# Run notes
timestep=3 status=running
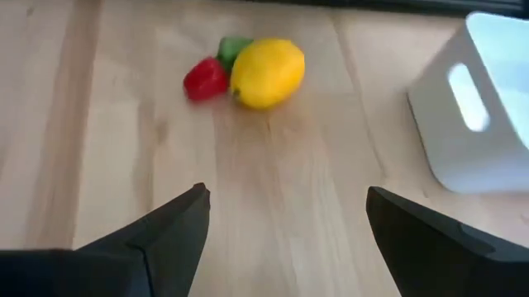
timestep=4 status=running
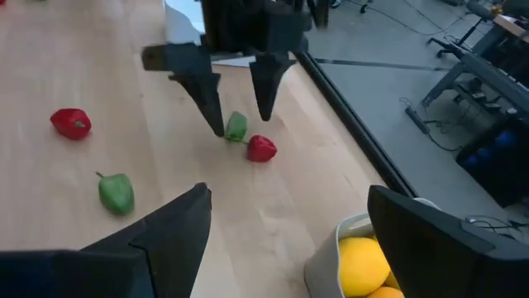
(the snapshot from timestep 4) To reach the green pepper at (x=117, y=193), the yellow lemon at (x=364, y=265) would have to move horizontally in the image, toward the left.
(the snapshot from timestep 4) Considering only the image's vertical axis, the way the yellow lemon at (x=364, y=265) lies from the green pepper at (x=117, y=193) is down.
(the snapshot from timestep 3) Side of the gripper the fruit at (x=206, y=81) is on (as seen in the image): left
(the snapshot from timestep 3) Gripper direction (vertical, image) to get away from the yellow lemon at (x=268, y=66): down.
